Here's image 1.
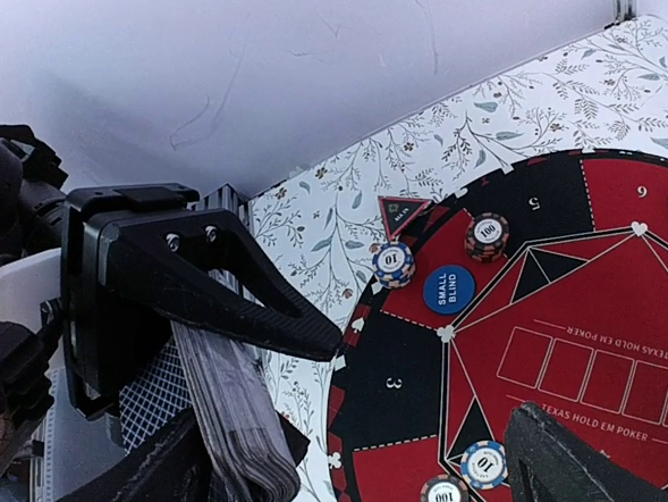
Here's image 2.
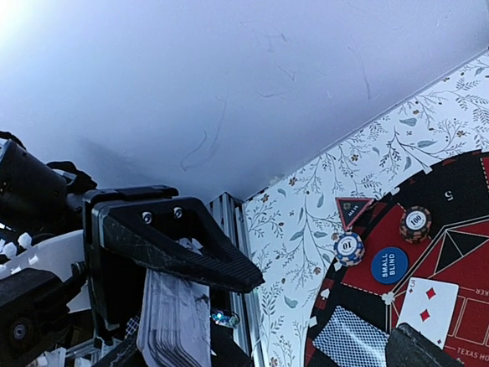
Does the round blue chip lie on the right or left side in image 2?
right
